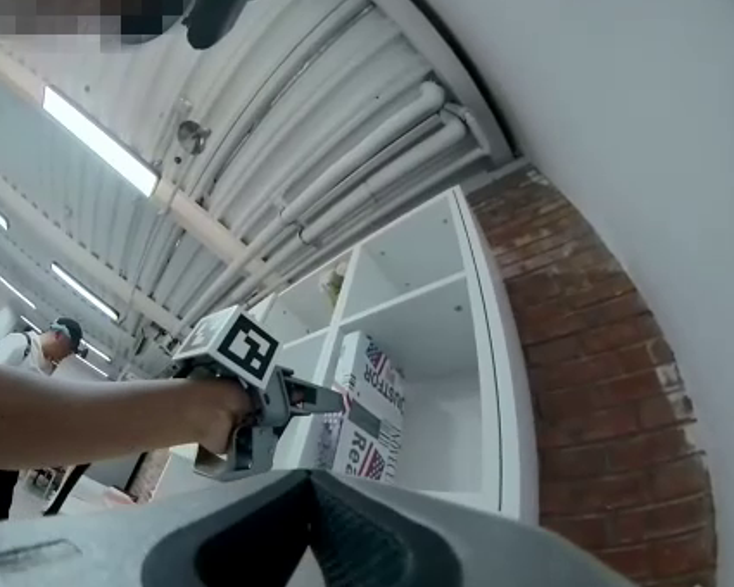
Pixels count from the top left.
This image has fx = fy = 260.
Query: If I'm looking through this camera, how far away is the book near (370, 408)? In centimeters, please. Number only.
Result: 41.6
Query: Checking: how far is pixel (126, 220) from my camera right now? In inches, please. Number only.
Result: 77.2
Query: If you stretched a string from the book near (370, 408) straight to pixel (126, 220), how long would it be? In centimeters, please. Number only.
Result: 301.9
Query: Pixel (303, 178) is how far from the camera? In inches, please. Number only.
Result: 66.1
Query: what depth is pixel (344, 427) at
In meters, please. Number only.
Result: 0.346
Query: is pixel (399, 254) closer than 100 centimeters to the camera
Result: Yes
